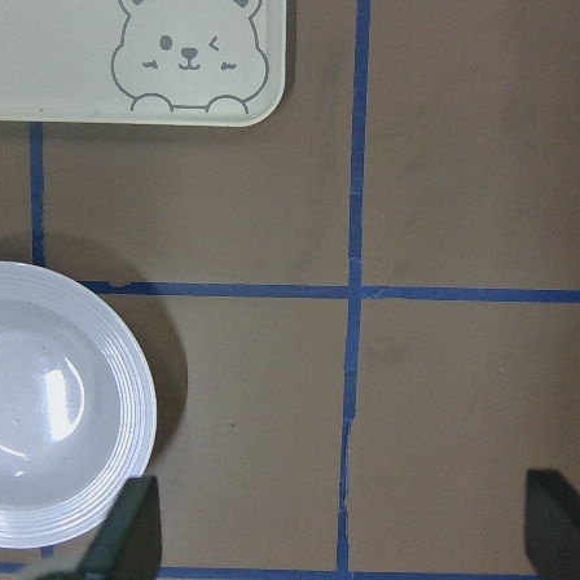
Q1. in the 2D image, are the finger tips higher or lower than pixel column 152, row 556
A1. higher

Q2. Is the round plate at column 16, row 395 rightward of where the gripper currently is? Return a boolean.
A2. false

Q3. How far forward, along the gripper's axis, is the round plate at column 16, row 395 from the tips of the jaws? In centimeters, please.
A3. approximately 31.0 cm

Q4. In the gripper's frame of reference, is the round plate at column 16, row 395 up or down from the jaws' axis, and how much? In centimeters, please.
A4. down: 7.1 cm

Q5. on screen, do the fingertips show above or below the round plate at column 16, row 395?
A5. below

